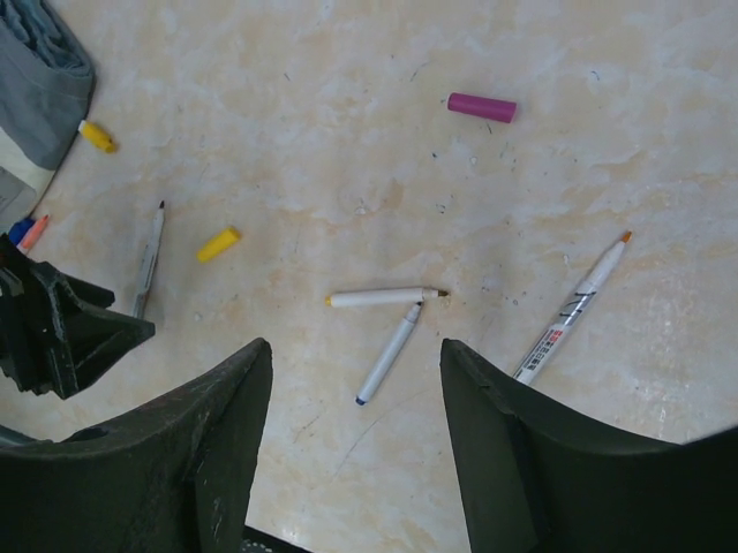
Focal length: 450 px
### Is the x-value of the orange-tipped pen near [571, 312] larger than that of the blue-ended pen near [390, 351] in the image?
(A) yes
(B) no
A

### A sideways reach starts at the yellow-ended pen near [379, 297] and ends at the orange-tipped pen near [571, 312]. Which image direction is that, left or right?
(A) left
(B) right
B

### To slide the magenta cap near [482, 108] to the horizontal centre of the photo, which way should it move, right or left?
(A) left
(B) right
A

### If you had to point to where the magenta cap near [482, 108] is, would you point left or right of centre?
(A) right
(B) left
A

